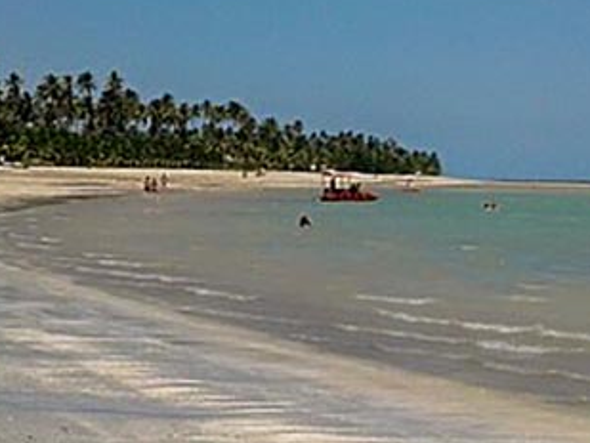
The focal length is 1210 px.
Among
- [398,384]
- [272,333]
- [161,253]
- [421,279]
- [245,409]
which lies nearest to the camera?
[245,409]

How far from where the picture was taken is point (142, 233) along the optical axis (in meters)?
35.8

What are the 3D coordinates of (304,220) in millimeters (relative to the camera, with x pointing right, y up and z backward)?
(346, 25, -44951)

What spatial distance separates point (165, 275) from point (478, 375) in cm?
1070

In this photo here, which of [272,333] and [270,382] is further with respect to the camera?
[272,333]

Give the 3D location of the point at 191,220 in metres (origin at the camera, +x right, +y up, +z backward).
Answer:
(-4.01, 0.03, -47.08)

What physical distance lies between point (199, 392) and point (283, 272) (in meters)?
13.9

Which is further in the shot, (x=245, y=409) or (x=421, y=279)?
(x=421, y=279)

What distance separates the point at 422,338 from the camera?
13.7 metres

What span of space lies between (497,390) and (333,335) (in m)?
3.73

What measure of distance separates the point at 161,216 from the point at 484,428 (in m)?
41.9

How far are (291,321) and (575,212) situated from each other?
6505 centimetres

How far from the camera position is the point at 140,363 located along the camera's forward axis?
412 inches

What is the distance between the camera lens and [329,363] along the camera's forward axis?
443 inches

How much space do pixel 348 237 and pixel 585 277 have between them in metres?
14.5

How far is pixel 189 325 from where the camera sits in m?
13.7

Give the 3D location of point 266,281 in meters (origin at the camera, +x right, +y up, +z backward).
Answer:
(-0.49, -1.03, -20.72)

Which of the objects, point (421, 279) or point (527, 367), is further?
point (421, 279)

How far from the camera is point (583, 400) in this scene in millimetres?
9946

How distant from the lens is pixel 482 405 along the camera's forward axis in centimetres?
930

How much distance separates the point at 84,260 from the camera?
78.3 ft

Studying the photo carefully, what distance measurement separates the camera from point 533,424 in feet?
28.0

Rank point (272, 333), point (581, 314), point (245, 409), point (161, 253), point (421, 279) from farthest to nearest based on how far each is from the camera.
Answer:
point (161, 253) > point (421, 279) > point (581, 314) > point (272, 333) > point (245, 409)
